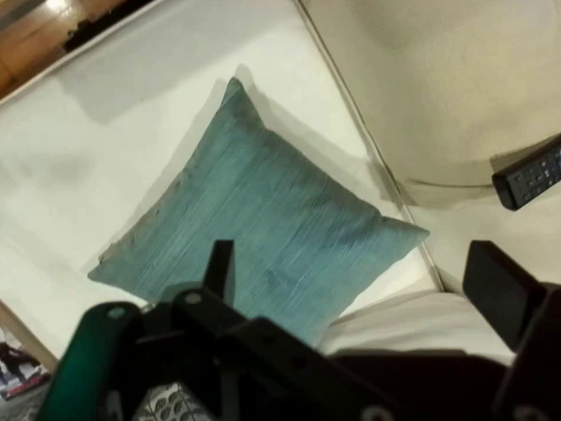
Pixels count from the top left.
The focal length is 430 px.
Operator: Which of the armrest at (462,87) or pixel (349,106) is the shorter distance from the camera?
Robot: The armrest at (462,87)
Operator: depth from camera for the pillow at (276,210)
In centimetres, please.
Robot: Approx. 58.5 cm
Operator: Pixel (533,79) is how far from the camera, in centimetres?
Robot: Approx. 52.3 cm
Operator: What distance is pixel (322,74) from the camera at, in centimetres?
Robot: Approx. 67.4 cm
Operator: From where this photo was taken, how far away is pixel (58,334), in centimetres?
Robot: Approx. 75.0 cm
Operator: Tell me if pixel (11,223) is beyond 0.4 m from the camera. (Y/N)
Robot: Y
